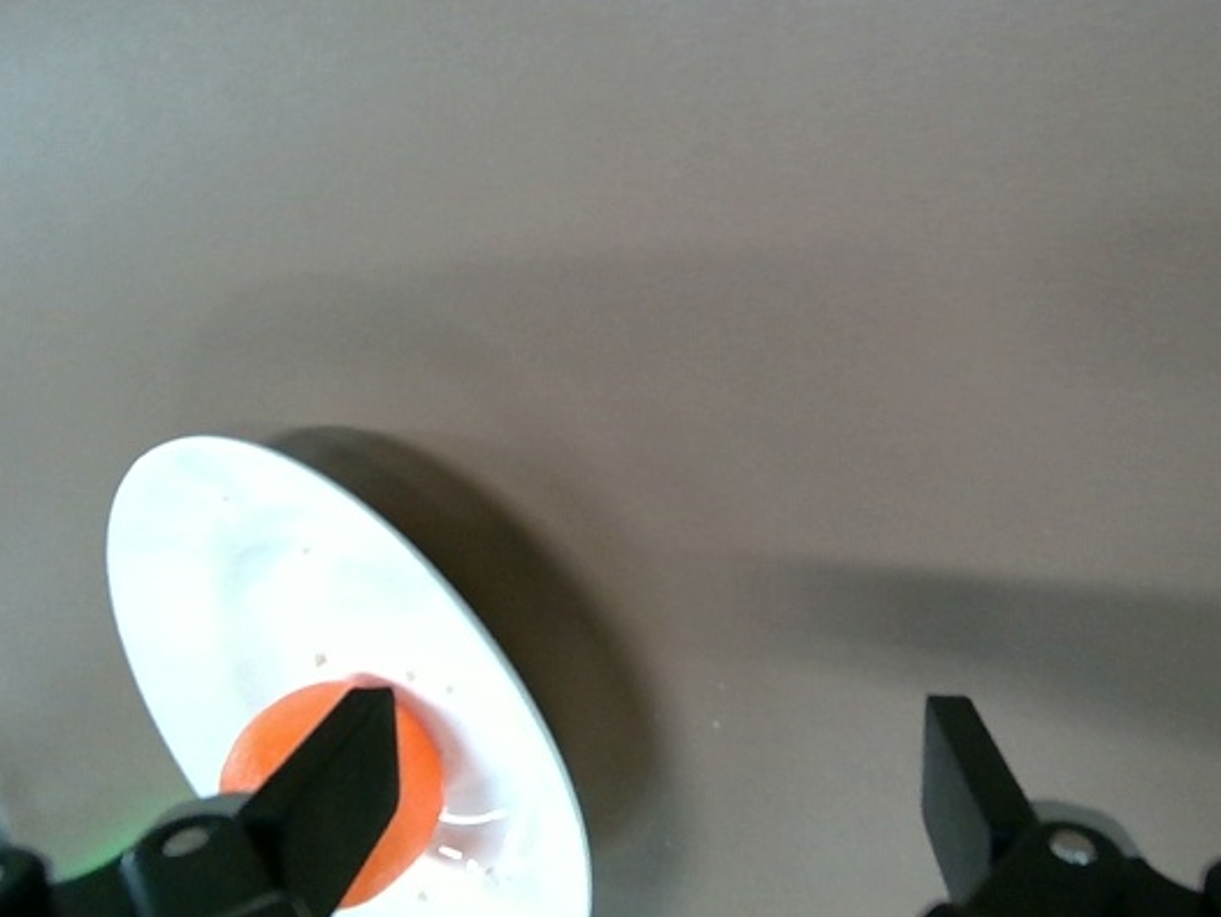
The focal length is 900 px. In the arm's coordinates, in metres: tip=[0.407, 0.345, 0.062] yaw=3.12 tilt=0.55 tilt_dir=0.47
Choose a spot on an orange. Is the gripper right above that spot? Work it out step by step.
Orange: at (249, 753)
Spot straight below the gripper: (802, 555)
Gap right in the picture: about -0.159 m
Gap up in the picture: about -0.086 m
Picture right, in the arm's axes = (cos(yaw), sin(yaw)) = (cos(3.12), sin(3.12)) = (-1.000, 0.022)
Picture up, in the arm's axes = (-sin(yaw), cos(yaw)) = (-0.022, -1.000)
Move = gap right * picture right + gap up * picture up = -0.159 * (-1.000, 0.022) + (-0.086) * (-0.022, -1.000) = (0.161, 0.083) m
Target = tip + move = (0.407, 0.345) + (0.161, 0.083) = (0.568, 0.428) m
Distance to move = sqrt(0.161^2 + 0.083^2) = 0.181 m
Lined up (within 0.02 m)? 0.181 >= 0.02, so no
